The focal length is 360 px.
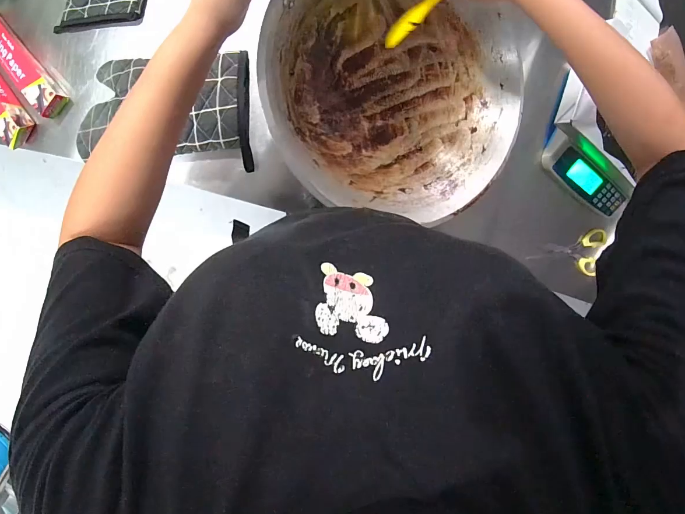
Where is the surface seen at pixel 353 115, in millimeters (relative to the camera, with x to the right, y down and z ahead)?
(16, -183, 439)

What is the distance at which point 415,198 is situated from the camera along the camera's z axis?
1.497ft

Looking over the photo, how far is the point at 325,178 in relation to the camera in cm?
38.3

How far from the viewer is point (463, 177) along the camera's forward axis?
47.2 centimetres

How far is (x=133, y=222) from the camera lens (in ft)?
0.882

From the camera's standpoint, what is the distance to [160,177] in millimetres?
274

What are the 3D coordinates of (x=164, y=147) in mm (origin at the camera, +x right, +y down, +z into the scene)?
(-142, -88, 253)

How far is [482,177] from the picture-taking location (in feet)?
1.529

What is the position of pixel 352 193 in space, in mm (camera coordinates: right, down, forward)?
(12, -72, 409)

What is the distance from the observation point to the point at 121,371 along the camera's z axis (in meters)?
0.153

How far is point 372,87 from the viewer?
0.435m

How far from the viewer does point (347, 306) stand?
0.206 meters
